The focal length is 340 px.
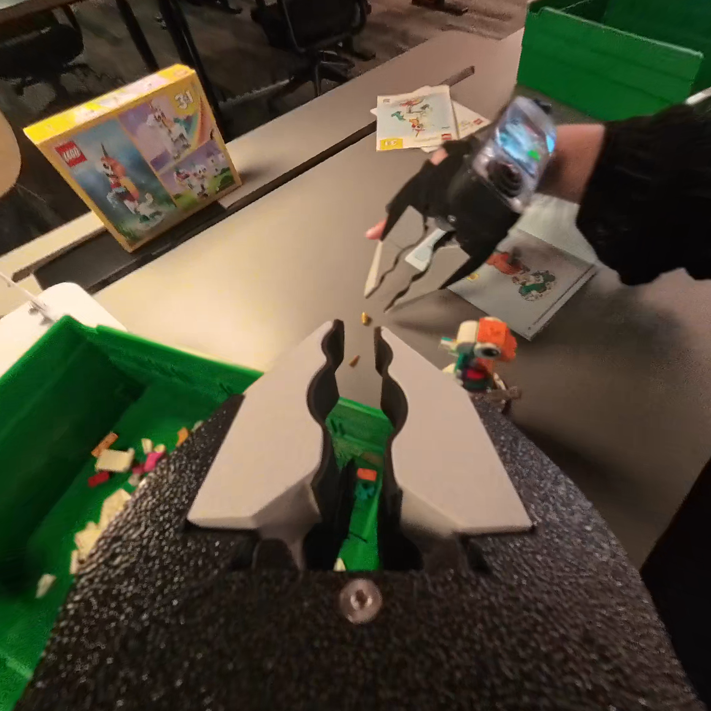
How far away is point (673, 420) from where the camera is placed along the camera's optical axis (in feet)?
0.945

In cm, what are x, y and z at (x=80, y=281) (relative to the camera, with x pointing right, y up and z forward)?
(-35.6, 9.5, 44.7)

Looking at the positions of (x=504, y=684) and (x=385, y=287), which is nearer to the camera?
(x=504, y=684)

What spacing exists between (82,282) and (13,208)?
84.47 inches

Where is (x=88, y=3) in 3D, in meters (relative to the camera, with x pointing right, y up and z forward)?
(-3.017, 3.991, 3.995)

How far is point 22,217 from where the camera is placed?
5.907 ft

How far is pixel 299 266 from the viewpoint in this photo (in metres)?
0.427

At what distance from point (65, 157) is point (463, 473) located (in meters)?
0.504

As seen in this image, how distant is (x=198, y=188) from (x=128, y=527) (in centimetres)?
53.0

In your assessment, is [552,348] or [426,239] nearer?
[552,348]

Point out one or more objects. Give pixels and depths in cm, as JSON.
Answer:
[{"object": "yellow set box", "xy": [136, 156], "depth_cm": 41.3}, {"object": "partly built model", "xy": [480, 355], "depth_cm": 22.0}, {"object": "open page", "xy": [526, 283], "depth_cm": 38.0}, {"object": "green bin", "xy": [40, 419], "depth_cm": 27.2}]

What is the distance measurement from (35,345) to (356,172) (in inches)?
17.63

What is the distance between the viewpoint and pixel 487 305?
0.370m

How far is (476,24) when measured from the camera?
2.750 meters

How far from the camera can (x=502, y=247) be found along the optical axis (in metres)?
0.410

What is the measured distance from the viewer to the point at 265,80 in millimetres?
2522

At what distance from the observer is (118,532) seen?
0.201ft
